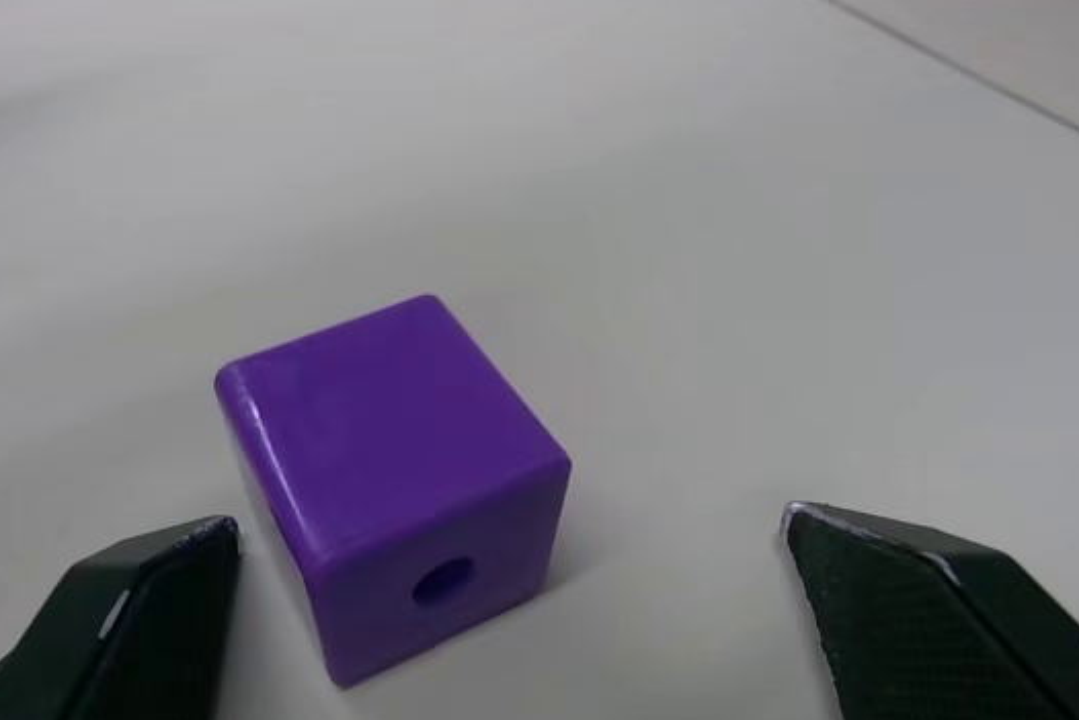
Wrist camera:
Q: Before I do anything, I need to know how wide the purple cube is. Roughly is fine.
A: 30 millimetres
